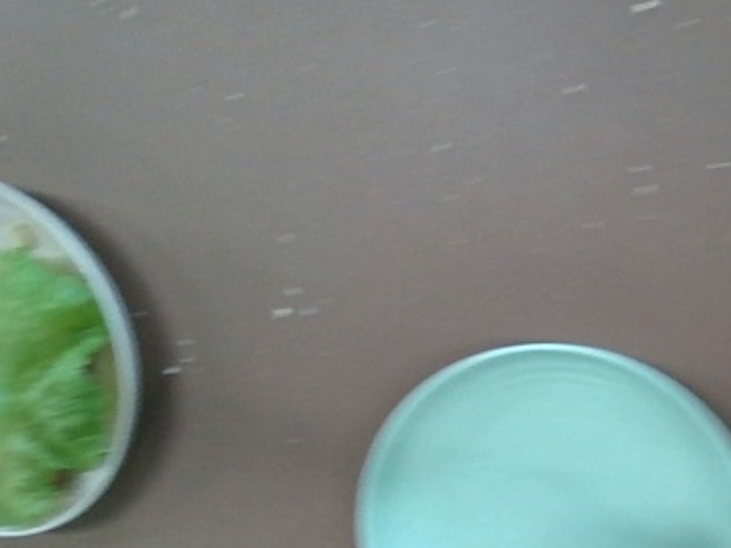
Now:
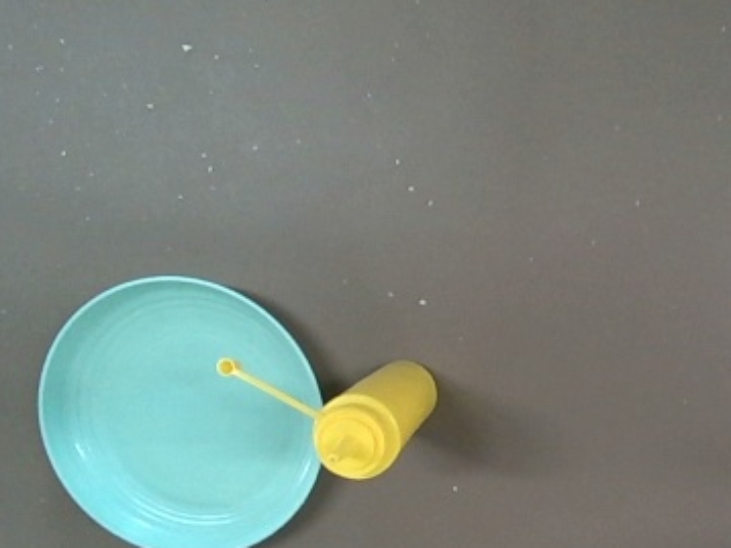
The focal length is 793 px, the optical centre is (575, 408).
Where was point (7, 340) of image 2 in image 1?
[324, 390]
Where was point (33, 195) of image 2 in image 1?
[390, 200]
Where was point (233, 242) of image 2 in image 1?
[659, 298]
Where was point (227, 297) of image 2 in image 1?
[648, 382]
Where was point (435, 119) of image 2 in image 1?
out of view
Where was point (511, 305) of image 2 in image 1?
out of view
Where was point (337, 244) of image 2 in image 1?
out of view
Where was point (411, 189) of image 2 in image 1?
out of view
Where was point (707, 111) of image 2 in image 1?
out of view
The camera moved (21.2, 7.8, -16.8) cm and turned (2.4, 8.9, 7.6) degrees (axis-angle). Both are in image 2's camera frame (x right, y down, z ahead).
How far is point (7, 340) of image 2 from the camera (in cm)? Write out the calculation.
Match in image 1: (324, 390)
Lens distortion: too large to triangulate
Depth by eye ≈ 55.9 cm
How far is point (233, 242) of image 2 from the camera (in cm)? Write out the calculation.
Match in image 1: (659, 298)
Lens distortion: small
Without the rotation = (659, 298) rotated by (-2.4, -8.9, -7.6) degrees = (523, 330)
Parallax in x = 523 - 233 = 290 px
Pixels from centre = 523 - 575 = -52 px
Depth = (focal length × move right - pixels from centre × move ahead) / parallax = (793 × 21.2 - (-52) × (-16.8)) / 290 = (16811.6 - 873.6) / 290 = 15938 / 290 = 55.0 cm
